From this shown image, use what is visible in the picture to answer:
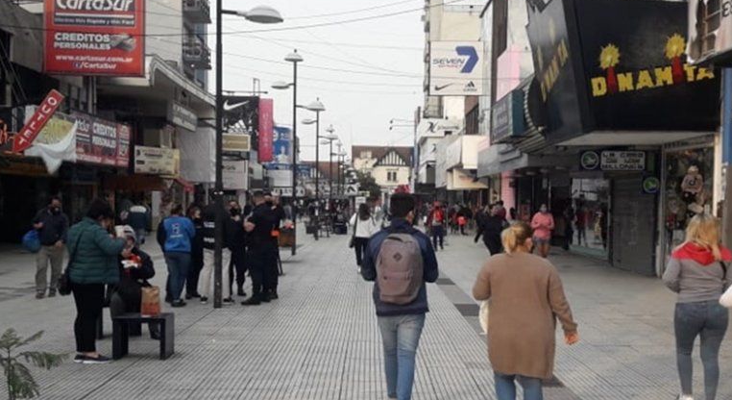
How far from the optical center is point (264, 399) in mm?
7874

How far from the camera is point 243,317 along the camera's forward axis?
43.5 ft

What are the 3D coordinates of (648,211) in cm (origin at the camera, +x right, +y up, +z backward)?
(631, -25, -2090)

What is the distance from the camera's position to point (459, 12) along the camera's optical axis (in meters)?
73.3

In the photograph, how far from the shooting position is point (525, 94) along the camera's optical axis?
24502mm

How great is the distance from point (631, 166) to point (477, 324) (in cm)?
900

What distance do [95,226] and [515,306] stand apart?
4763mm

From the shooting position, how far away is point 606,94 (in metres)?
17.0

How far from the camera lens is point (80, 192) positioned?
36.3 m

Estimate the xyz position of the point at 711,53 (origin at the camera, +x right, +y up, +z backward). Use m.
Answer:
(4.26, 1.80, -11.58)

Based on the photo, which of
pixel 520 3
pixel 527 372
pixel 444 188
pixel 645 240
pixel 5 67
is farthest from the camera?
pixel 444 188

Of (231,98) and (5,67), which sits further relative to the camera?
(231,98)

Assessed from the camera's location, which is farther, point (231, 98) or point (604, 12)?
point (231, 98)

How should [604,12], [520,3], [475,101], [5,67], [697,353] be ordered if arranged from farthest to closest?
1. [475,101]
2. [520,3]
3. [5,67]
4. [604,12]
5. [697,353]

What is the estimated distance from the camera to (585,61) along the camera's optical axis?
16.9 metres

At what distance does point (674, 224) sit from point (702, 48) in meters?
7.82

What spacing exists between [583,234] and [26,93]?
17455 mm

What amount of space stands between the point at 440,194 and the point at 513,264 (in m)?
71.5

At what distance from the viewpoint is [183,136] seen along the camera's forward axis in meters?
48.7

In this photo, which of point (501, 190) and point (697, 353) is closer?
point (697, 353)

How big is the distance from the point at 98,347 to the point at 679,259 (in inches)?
253

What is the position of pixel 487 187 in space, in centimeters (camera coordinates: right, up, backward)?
(616, 65, -4775)

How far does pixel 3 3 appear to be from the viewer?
2489 cm
